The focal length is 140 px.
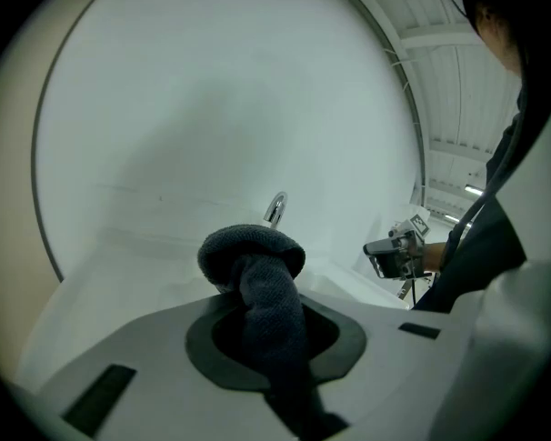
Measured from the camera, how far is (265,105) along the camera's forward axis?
34.8 centimetres

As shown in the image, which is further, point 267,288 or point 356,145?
point 356,145

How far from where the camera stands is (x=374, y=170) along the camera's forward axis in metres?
0.79

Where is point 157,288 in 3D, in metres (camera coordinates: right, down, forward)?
(-0.260, 0.153, 0.231)

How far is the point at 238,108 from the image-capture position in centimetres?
31.9

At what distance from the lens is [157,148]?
258 millimetres

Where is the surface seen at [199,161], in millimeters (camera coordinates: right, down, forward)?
(-202, -159, 325)

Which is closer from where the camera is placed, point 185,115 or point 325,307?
point 325,307

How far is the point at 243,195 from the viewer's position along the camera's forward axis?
0.42 m

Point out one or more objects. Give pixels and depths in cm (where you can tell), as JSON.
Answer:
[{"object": "chrome faucet", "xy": [275, 208], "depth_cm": 44.8}, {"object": "cloth", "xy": [250, 254]}]

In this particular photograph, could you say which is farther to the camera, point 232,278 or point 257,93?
point 257,93

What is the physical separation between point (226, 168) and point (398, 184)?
65.65 inches

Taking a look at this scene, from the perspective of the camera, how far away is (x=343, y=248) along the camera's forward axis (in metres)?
0.90

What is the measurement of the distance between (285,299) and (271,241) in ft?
0.12

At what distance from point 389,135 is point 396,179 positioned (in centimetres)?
51.7

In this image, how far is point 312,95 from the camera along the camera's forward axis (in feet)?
1.32

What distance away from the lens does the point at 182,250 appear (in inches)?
13.96

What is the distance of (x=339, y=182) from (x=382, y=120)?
2.139 feet
